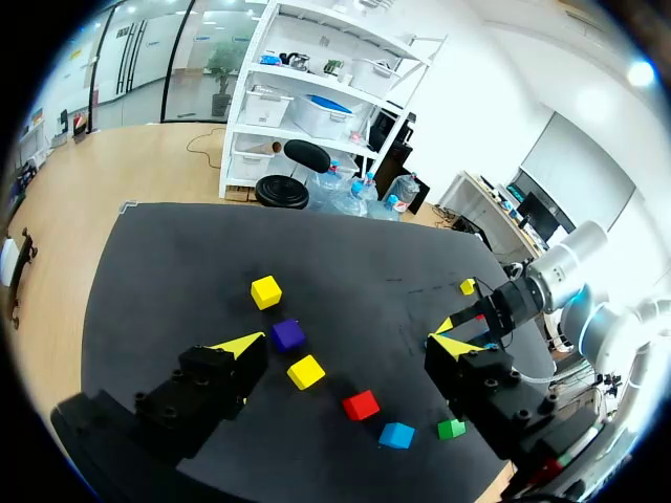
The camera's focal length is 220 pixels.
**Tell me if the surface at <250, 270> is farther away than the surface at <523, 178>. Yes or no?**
no

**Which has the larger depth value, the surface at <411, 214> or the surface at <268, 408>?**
surface at <411, 214>

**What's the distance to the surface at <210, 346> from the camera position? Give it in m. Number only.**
0.22

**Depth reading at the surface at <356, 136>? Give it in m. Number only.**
1.60

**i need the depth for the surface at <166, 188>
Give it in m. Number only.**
1.28

